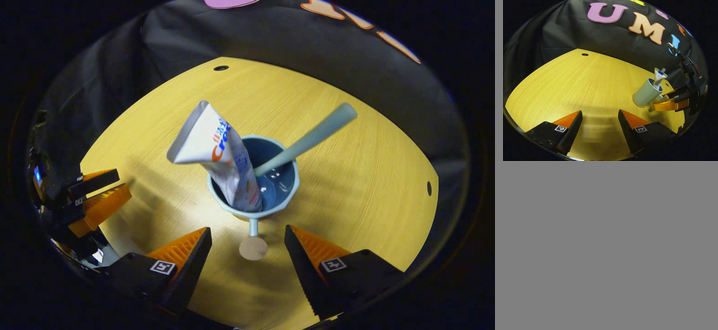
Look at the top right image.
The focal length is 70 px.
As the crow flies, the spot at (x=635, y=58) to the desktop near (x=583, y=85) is 0.549 m.
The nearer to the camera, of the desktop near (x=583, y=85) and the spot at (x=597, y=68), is the desktop near (x=583, y=85).
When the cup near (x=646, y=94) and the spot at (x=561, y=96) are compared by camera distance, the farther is the cup near (x=646, y=94).
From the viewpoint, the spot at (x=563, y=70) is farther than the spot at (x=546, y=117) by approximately 0.174 m.
